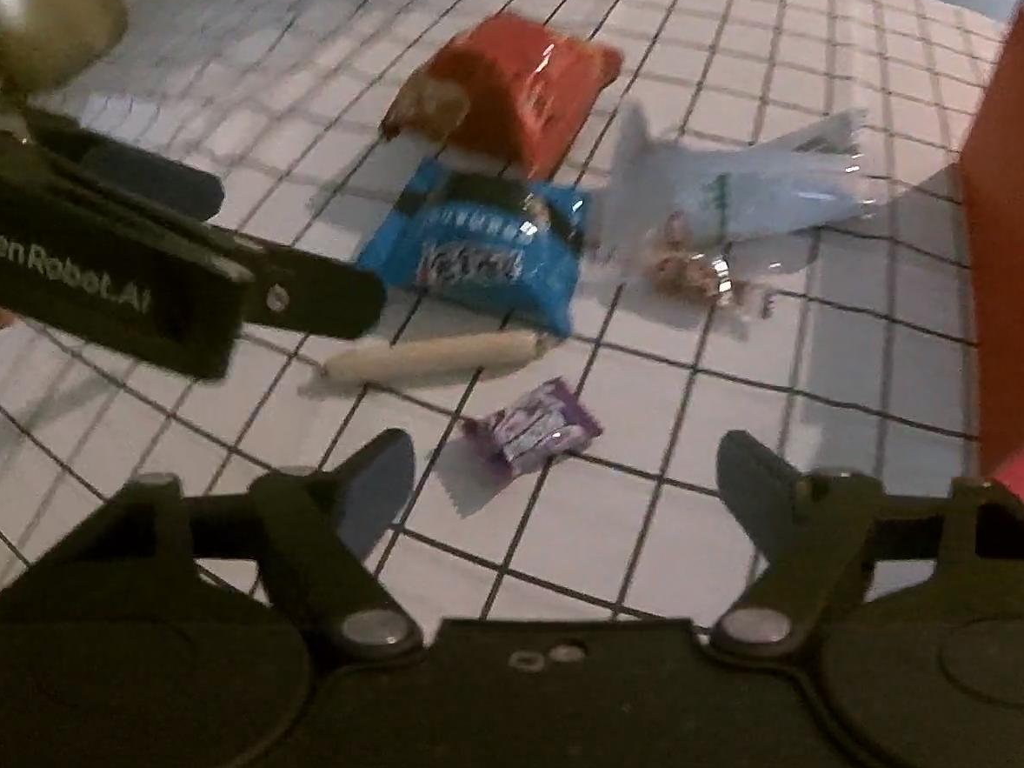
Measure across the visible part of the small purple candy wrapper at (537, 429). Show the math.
Physical size ~ 4.1 cm
Opposite edges: (479, 458), (585, 407)
Apparent size = sqrt((585 - 479)**2 + (458 - 407)**2) = 118 px
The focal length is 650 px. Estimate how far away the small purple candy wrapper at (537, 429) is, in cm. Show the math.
Depth = focal length * physical size / apparent size = 650 * 4.1 / 118 = 22.6 cm
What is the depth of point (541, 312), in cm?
24.8
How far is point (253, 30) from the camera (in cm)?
44.0
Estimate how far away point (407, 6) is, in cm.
44.0
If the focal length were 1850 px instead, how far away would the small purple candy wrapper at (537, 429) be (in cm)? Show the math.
Depth = focal length * physical size / apparent size = 1850 * 4.1 / 118 = 64.3 cm
